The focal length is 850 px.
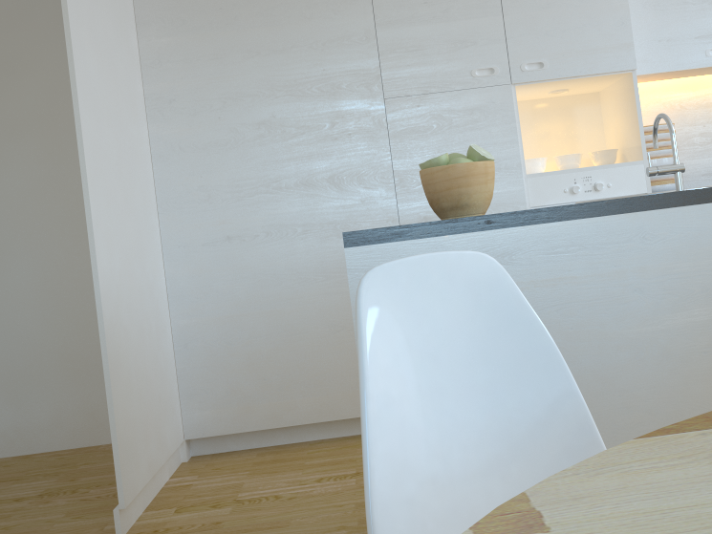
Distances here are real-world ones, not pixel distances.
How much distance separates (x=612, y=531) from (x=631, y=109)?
12.2ft

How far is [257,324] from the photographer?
394cm

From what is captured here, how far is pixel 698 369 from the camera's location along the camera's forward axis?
6.98ft

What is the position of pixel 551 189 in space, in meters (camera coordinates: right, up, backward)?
(0.92, 0.36, -3.92)

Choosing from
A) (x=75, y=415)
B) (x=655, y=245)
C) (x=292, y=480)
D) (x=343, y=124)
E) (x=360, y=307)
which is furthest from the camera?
(x=75, y=415)

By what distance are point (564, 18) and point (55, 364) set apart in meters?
3.13

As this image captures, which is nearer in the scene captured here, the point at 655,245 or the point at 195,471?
the point at 655,245

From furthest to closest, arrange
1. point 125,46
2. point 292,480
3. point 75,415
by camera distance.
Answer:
point 75,415 → point 125,46 → point 292,480

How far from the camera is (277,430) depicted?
4.05 meters

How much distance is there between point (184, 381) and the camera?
13.0 ft

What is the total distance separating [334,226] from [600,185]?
126 cm

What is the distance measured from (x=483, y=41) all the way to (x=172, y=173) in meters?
1.57

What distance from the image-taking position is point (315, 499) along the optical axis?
315 cm

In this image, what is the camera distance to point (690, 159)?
4.48 m

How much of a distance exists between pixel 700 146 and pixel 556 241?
9.12 ft

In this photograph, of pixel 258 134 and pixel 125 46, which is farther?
pixel 258 134

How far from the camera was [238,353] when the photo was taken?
395 centimetres

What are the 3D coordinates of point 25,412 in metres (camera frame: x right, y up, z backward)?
(-1.73, -0.76, -4.58)

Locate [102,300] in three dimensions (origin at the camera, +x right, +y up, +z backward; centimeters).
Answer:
(-88, -11, -299)

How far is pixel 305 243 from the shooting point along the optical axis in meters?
3.93

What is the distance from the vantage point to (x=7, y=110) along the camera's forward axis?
4515mm

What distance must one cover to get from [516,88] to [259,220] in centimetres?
138

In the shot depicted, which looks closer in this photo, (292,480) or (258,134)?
(292,480)
